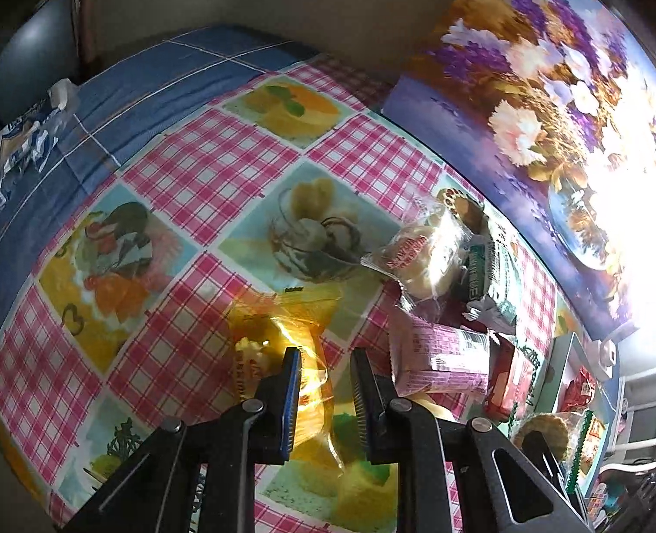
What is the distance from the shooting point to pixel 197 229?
7.29 inches

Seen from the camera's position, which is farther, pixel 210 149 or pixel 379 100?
pixel 379 100

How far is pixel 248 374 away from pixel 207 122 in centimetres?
24.7

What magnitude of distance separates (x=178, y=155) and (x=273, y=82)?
172 millimetres

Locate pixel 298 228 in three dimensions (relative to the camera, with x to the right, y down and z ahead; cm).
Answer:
(-2.3, -3.0, 20.8)

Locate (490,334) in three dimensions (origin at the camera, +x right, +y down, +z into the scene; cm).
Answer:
(16.5, 6.6, 22.7)

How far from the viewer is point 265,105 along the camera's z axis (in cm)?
25.8

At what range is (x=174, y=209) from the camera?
0.186 metres

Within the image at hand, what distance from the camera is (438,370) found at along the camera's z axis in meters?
0.153

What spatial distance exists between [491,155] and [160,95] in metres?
0.418

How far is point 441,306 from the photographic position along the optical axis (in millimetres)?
191

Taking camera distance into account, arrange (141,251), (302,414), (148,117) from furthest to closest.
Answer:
(148,117), (141,251), (302,414)

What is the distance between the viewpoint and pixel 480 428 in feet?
0.193

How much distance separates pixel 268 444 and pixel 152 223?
18.8 cm

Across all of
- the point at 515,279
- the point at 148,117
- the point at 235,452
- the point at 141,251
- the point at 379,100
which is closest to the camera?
the point at 235,452

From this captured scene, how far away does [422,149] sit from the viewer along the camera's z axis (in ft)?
0.990

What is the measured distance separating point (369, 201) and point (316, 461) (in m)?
0.216

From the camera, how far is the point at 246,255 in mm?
188

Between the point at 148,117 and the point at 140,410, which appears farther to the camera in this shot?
the point at 148,117

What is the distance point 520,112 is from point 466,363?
0.291 metres

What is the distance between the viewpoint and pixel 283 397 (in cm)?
7.9

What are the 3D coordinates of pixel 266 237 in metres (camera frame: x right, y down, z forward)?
(-0.047, -0.022, 0.197)
